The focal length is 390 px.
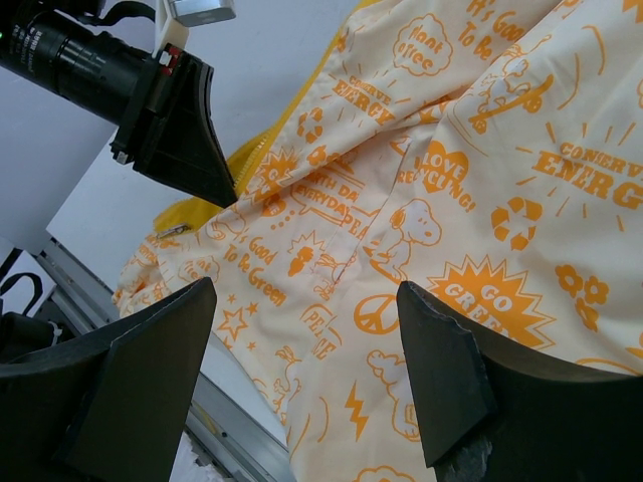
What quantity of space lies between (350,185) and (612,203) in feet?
0.555

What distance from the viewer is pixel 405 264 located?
255 millimetres

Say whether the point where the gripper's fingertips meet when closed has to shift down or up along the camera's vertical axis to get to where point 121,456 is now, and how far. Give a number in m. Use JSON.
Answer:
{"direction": "down", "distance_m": 0.027}

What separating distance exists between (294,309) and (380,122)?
0.149m

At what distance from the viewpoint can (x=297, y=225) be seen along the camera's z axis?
305 millimetres

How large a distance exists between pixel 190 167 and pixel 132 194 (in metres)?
0.282

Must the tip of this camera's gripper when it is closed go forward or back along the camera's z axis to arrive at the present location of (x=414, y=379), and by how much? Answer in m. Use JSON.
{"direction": "back", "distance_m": 0.022}

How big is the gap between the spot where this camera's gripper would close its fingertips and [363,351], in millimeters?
90

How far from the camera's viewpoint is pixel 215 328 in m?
0.326

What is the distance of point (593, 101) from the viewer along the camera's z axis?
0.586 feet

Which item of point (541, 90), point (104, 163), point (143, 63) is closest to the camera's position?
point (541, 90)

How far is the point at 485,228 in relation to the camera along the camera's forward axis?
0.767 ft

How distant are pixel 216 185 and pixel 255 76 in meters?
0.254

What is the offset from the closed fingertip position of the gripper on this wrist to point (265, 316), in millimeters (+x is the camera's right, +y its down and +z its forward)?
(-38, 38, 159)

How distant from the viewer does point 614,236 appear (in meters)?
0.167

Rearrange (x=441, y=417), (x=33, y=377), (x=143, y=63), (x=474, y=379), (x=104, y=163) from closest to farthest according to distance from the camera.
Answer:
(x=33, y=377)
(x=474, y=379)
(x=441, y=417)
(x=143, y=63)
(x=104, y=163)

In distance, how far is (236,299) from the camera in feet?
1.064

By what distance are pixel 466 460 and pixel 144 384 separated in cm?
7.4

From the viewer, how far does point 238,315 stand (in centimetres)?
32.2

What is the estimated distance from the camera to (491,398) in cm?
7.0

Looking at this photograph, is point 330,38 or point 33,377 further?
point 330,38

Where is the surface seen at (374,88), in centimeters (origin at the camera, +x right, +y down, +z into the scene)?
(3.5, -10.7, 26.6)

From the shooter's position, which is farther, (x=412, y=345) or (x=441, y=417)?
(x=412, y=345)

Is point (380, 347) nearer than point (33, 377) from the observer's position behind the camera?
No

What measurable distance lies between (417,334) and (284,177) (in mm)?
209

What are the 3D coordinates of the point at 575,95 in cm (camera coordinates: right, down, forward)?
(12.0, -7.2, 18.5)

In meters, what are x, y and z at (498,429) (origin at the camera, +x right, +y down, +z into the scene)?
(0.031, 0.032, 0.068)
